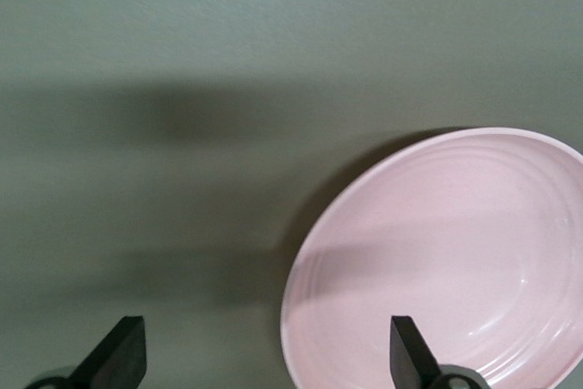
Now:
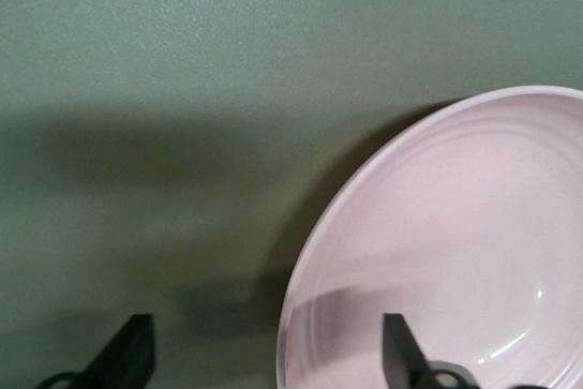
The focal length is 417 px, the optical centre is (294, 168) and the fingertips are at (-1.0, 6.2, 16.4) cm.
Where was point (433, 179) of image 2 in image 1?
[423, 188]
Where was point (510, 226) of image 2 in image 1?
[487, 232]
